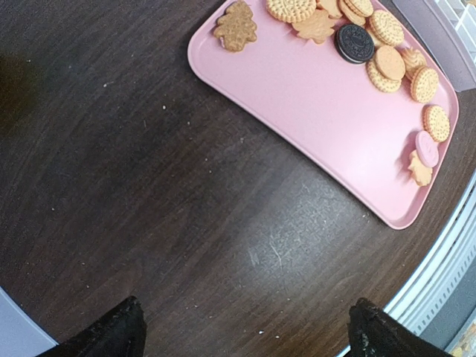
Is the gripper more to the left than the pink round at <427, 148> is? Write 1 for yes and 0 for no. 1
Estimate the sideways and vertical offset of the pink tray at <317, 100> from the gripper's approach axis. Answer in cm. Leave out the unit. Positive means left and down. [-6.8, -7.0]
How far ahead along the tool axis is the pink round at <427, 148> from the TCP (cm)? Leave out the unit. 17.4
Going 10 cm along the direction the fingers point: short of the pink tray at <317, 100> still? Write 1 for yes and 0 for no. 1
